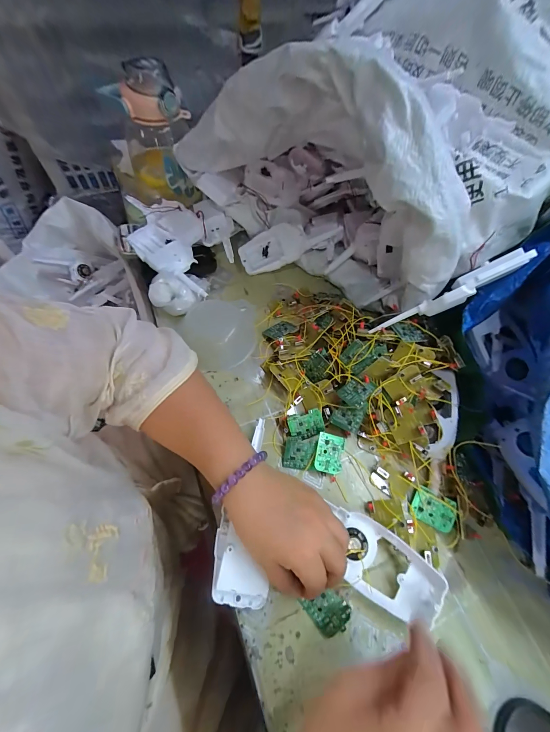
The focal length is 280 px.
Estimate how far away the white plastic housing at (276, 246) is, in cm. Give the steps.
Endpoints: (241, 262), (304, 232)
Real size ≈ 11.4 cm
Size in pixels = sqrt((304 - 241)^2 + (262 - 232)^2) = 70 px
Distance from the camera = focal length * real size / size in pixels = 280 * 11.4 / 70 = 45.6 cm
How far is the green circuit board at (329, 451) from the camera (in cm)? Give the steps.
Endpoints: (333, 434), (325, 474)
Real size ≈ 4.6 cm
Size in pixels = sqrt((333 - 325)^2 + (474 - 434)^2) = 41 px
Distance from the camera = focal length * real size / size in pixels = 280 * 4.6 / 41 = 31.4 cm
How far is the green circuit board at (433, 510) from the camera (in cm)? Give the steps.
Endpoints: (411, 499), (456, 521)
Real size ≈ 5.5 cm
Size in pixels = sqrt((456 - 411)^2 + (521 - 499)^2) = 50 px
Distance from the camera = focal length * real size / size in pixels = 280 * 5.5 / 50 = 30.8 cm
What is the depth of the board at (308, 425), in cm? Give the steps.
Endpoints: (288, 429), (323, 420)
Real size ≈ 4.4 cm
Size in pixels = sqrt((323 - 288)^2 + (429 - 420)^2) = 36 px
Distance from the camera = focal length * real size / size in pixels = 280 * 4.4 / 36 = 34.2 cm
